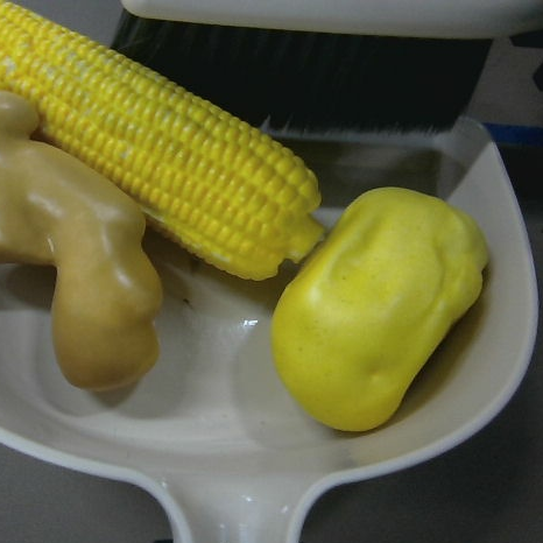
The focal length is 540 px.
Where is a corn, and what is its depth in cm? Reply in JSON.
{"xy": [213, 183], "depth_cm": 17.6}
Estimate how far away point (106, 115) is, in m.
0.179
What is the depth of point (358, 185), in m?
0.234
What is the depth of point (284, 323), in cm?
17.6
